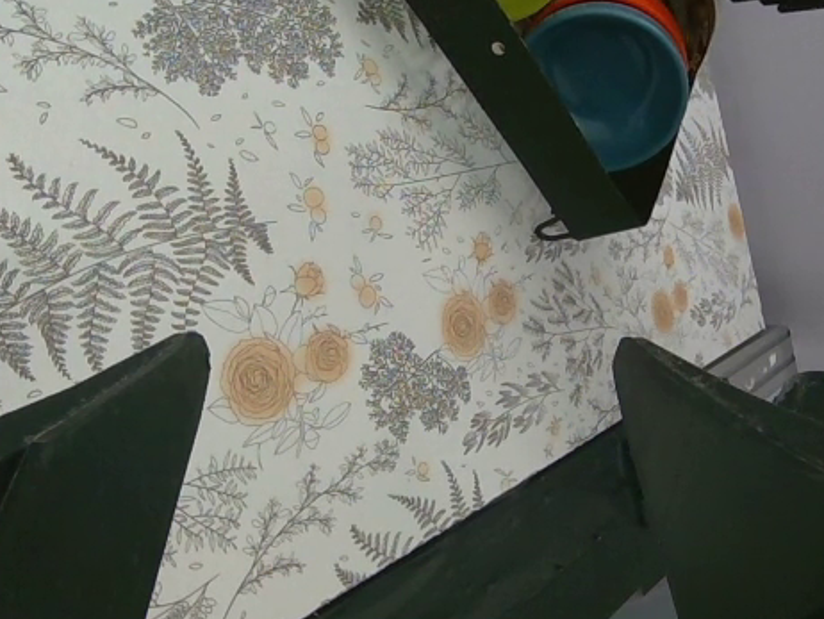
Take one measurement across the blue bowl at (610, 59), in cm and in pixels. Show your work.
Physical size ≈ 10.9 cm
Edge pixels: (575, 6), (665, 145)
Apparent size = √((665 − 575)² + (145 − 6)²) = 166 px
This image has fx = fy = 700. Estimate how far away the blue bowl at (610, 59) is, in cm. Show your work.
Distance from the camera = focal length × physical size ÷ apparent size = 700 × 10.9 ÷ 166 = 46.0 cm
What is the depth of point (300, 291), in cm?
35.1
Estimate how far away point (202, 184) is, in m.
0.321
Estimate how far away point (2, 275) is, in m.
0.259
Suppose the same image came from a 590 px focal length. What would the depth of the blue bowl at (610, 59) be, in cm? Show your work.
Distance from the camera = focal length × physical size ÷ apparent size = 590 × 10.9 ÷ 166 = 38.7 cm
